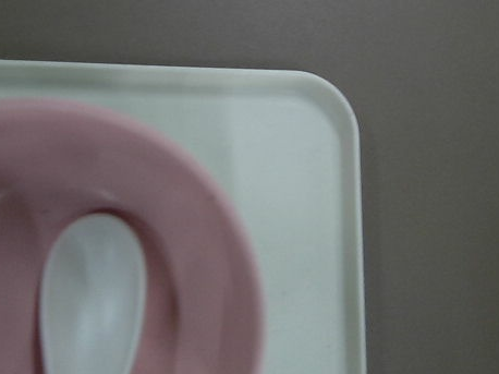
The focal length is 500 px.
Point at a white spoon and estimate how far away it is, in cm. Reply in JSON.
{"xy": [95, 277], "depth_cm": 20.9}
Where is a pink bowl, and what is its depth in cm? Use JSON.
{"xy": [1, 173], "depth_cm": 18.1}
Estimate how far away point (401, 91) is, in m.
0.286
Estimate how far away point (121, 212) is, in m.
0.207
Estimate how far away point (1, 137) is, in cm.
16.2
